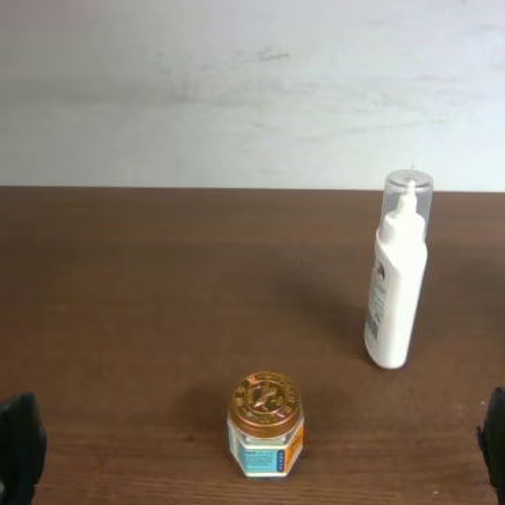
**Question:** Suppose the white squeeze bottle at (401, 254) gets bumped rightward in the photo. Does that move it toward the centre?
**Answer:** no

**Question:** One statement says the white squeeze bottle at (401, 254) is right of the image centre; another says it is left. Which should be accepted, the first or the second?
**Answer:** the first

